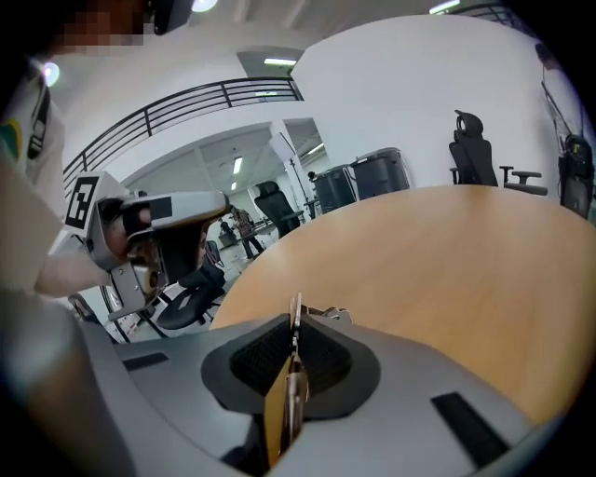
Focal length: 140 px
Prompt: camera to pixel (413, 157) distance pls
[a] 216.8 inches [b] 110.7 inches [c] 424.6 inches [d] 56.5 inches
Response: [d] 56.5 inches

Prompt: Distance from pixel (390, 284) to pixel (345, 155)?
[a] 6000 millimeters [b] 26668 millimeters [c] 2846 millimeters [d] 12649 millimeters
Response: [c] 2846 millimeters

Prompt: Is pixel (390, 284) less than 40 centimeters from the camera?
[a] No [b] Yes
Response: [b] Yes

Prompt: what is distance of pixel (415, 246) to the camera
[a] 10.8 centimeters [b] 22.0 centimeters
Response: [b] 22.0 centimeters

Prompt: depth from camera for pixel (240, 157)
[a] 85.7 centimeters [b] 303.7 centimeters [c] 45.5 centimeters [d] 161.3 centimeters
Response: [b] 303.7 centimeters

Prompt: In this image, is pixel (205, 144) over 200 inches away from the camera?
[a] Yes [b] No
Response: [b] No

